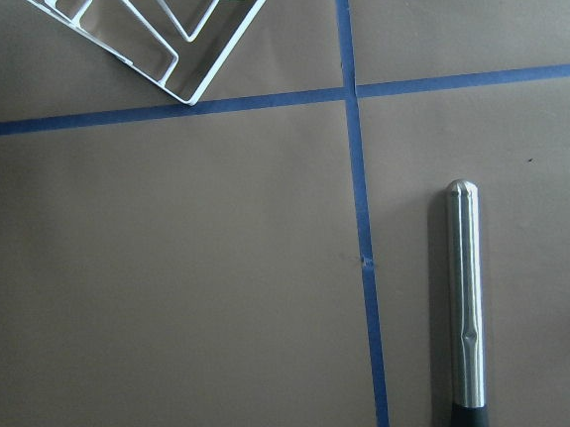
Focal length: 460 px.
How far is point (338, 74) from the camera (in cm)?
35.5
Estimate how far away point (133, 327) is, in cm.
36.1
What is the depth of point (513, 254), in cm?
36.6
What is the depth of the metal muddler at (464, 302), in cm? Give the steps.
Real span: about 2.2 cm
Edge pixels: (451, 303), (481, 302)
Span in pixels = sqrt((481 - 451)^2 + (303 - 302)^2) = 30 px
Distance from the camera = focal length * real span / span in pixels = 460 * 2.2 / 30 = 33.7 cm
